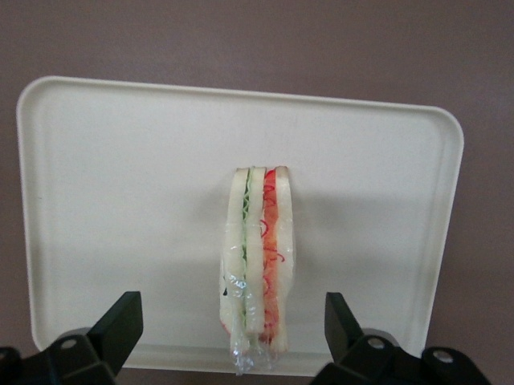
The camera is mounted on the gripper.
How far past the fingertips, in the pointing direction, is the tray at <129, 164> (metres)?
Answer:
I'd say 0.120 m.
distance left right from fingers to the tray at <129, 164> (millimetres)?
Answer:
Maybe 100 mm left.
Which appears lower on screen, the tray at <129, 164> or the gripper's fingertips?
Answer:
In the image, the gripper's fingertips appear lower than the tray at <129, 164>.
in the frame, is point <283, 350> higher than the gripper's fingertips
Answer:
No.
